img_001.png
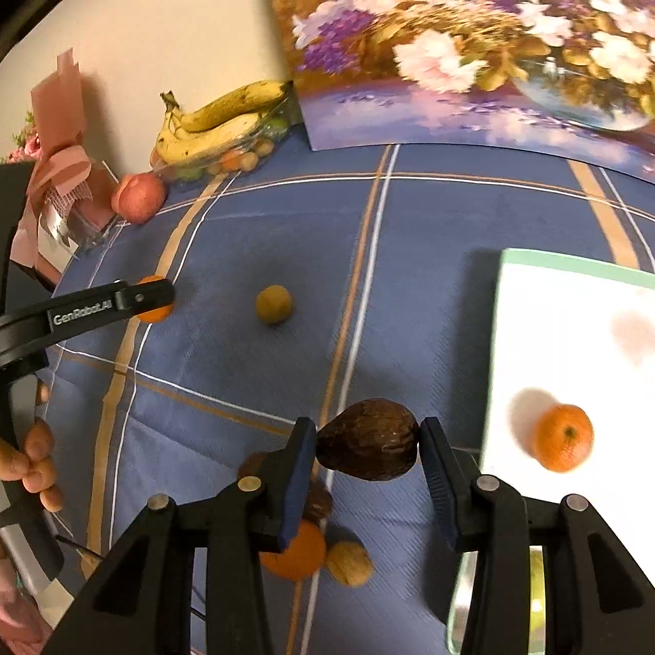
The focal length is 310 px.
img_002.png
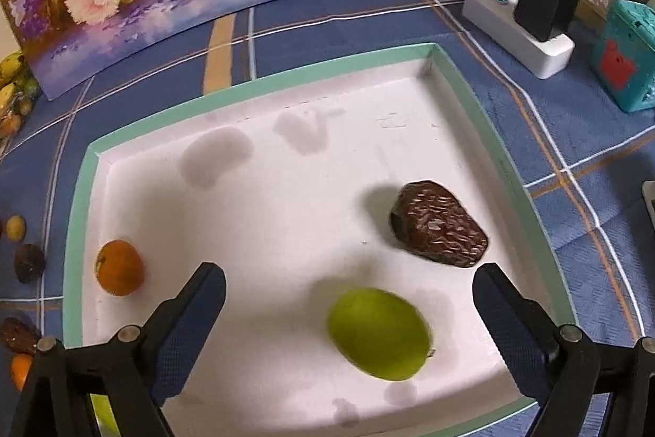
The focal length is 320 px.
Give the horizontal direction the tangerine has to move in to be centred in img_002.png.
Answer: right
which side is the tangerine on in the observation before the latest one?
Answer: right
